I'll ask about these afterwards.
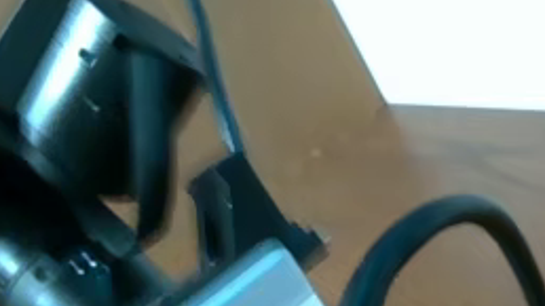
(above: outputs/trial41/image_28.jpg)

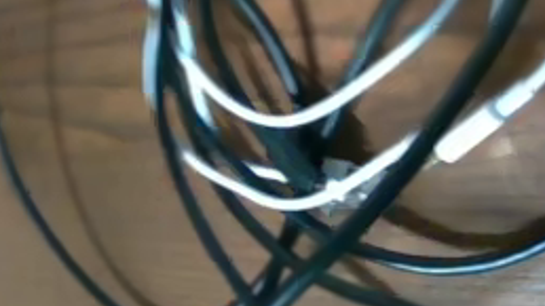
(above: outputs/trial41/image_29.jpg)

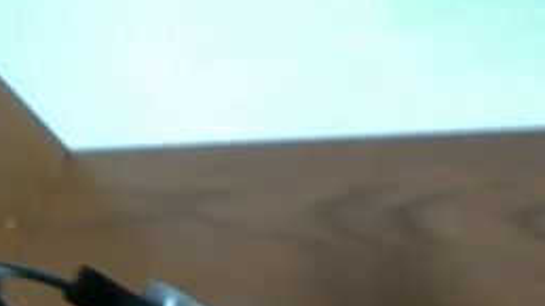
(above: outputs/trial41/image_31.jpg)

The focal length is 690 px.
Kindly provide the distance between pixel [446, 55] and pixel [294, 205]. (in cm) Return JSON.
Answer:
{"answer_cm": 21.6}
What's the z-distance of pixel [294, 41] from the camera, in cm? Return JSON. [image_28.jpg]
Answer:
{"answer_cm": 103.0}
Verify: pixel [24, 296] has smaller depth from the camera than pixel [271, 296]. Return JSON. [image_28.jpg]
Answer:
{"answer": false}
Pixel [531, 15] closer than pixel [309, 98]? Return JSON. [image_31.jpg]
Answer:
{"answer": true}
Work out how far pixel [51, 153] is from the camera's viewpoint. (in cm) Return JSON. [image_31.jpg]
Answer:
{"answer_cm": 102.7}
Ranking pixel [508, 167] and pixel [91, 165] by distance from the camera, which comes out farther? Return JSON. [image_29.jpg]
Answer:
{"answer": "pixel [91, 165]"}
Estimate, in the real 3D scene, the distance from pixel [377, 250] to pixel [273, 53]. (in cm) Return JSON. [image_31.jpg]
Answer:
{"answer_cm": 22.4}
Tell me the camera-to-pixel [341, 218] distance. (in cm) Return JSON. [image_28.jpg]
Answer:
{"answer_cm": 82.5}
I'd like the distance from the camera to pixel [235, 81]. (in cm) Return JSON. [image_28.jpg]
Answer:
{"answer_cm": 100.2}
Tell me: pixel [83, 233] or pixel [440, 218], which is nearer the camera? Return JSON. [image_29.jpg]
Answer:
{"answer": "pixel [440, 218]"}
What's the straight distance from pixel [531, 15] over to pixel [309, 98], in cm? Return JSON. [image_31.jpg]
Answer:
{"answer_cm": 25.3}
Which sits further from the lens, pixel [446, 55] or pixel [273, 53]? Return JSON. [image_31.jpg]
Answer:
{"answer": "pixel [273, 53]"}
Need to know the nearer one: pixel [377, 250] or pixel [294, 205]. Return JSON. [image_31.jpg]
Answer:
{"answer": "pixel [377, 250]"}
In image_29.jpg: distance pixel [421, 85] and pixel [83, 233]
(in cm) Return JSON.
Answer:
{"answer_cm": 16.6}
